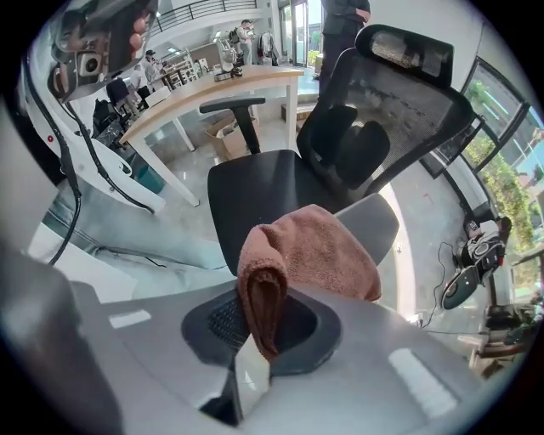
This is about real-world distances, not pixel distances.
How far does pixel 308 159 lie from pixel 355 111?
282 millimetres

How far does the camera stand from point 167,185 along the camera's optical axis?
123.5 centimetres

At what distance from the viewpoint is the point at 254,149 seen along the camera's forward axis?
1.686 feet

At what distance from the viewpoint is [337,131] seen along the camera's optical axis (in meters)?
0.408

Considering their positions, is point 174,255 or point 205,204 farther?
point 205,204

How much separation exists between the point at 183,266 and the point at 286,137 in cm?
102.6

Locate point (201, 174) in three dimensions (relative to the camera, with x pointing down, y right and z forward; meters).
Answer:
(-0.414, -0.701, 1.236)

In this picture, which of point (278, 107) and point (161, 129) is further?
point (278, 107)

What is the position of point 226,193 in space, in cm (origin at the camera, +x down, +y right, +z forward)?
(-7.8, -15.8, 47.0)

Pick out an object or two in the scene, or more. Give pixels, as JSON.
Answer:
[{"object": "cloth", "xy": [317, 255]}]

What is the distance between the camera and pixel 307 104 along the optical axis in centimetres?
139.1

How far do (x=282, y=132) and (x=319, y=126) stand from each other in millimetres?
1141

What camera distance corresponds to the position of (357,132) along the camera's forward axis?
0.350 metres

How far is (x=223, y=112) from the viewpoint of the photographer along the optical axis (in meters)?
1.231

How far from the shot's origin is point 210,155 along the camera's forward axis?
135.8 cm

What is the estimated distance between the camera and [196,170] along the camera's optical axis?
1275mm

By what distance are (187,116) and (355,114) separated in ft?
5.366

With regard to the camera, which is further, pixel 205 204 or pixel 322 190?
pixel 205 204
